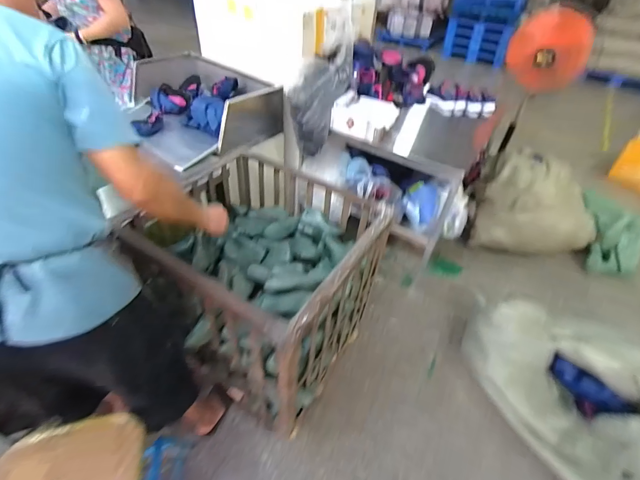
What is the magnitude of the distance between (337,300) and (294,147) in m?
1.01

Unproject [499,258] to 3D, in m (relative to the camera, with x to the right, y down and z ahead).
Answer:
(1.139, 0.115, 2.127)

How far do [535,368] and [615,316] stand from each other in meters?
1.08

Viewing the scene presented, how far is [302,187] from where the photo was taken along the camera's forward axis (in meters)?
1.33

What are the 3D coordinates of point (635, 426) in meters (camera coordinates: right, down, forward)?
(1.107, 0.654, 1.176)

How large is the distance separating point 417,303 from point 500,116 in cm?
152.1

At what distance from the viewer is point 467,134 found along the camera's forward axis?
103.47 inches

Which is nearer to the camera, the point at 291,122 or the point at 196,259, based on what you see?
the point at 196,259

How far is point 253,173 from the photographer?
1.49 m

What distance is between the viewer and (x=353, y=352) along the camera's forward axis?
1.57 metres

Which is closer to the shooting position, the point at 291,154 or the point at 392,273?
the point at 291,154

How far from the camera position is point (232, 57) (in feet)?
5.50

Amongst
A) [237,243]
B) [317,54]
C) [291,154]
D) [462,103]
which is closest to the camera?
[237,243]

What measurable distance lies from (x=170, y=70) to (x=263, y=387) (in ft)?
5.52

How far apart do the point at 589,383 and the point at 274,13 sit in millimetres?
2121

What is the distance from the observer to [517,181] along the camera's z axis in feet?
6.46

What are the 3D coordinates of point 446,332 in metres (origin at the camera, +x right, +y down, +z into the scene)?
(0.645, 0.472, 1.711)

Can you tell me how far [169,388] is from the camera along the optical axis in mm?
1023

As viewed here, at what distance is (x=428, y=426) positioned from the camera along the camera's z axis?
136.5 centimetres

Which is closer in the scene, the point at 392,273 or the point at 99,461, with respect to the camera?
the point at 99,461

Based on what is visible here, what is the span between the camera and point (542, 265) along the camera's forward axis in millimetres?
2100

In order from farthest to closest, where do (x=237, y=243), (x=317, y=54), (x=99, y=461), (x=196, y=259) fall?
(x=317, y=54) → (x=237, y=243) → (x=196, y=259) → (x=99, y=461)

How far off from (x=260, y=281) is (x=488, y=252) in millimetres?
1632
